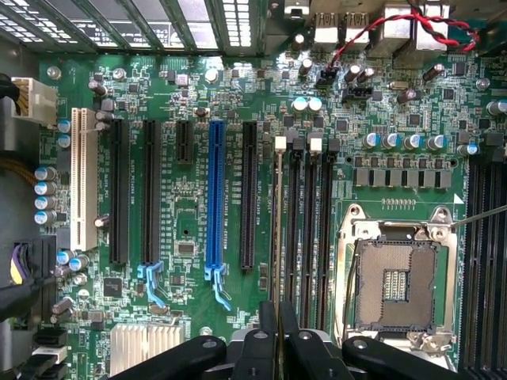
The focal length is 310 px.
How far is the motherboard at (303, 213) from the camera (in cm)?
19.7
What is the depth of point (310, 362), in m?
0.092
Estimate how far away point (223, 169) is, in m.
0.198
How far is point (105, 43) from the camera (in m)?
0.185
